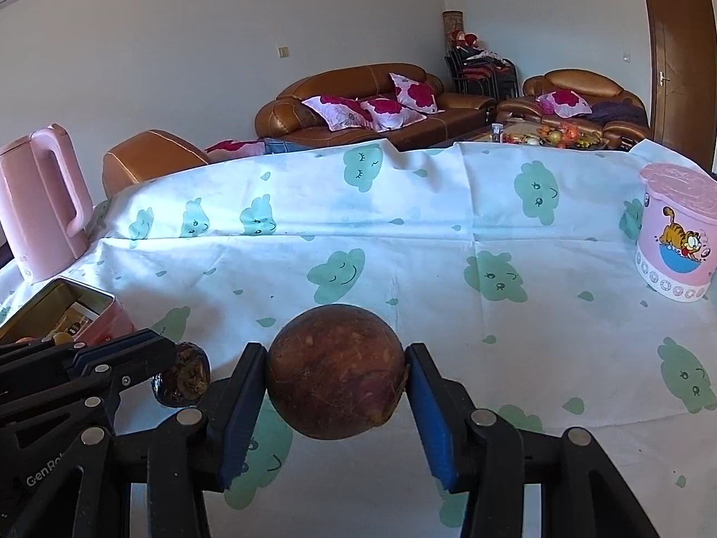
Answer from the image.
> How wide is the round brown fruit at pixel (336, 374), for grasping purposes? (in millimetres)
My estimate is 46mm.
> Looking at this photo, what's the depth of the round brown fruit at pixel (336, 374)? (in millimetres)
I'd estimate 98mm.
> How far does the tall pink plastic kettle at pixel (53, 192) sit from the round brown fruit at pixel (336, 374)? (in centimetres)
It comes to 50.7cm.
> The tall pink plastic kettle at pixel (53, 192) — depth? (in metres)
0.364m from the camera.
